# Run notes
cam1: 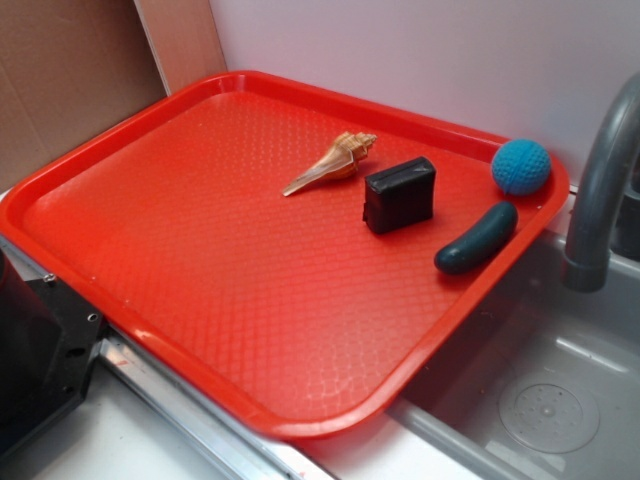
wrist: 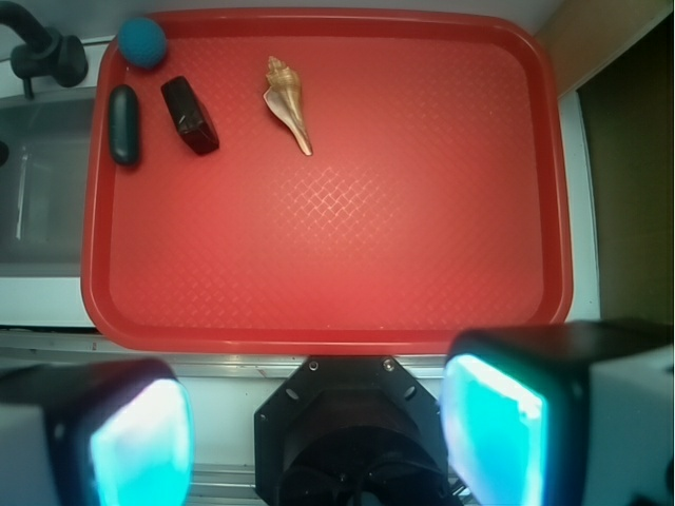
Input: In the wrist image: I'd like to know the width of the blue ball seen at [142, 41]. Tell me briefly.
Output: Width-wise, the blue ball seen at [142, 41] comes in at 0.041 m.
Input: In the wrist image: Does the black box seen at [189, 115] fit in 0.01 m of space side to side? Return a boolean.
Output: False
